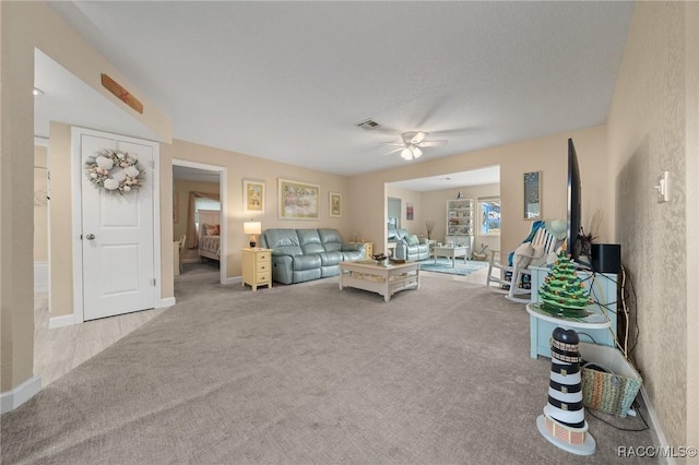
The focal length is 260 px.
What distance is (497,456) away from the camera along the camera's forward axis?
113cm

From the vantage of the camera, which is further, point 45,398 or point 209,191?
point 209,191

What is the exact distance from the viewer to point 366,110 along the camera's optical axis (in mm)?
3117

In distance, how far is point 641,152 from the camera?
5.30ft

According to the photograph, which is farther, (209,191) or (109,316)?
(209,191)

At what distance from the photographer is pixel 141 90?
2.66 m

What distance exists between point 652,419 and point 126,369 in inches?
124

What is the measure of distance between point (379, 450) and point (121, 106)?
132 inches

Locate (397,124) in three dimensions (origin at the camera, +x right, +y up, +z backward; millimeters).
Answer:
(649, 1469, -3523)

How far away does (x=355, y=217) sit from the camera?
22.9 ft

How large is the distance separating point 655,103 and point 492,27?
3.53 feet

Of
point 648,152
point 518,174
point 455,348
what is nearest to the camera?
point 648,152

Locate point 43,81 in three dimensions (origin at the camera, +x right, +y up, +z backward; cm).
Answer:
(-232, 115, -195)

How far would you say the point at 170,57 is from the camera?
84.3 inches

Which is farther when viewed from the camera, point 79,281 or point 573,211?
point 79,281

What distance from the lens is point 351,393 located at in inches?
62.1

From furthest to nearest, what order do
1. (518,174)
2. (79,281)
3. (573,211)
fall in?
(518,174) → (79,281) → (573,211)

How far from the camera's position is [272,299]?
145 inches

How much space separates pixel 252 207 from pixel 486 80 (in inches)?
169

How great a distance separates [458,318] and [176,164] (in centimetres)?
468

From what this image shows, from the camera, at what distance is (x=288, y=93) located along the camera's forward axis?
2709mm

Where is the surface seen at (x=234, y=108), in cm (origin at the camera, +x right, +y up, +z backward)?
(-137, 147, -307)

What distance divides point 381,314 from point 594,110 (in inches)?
141
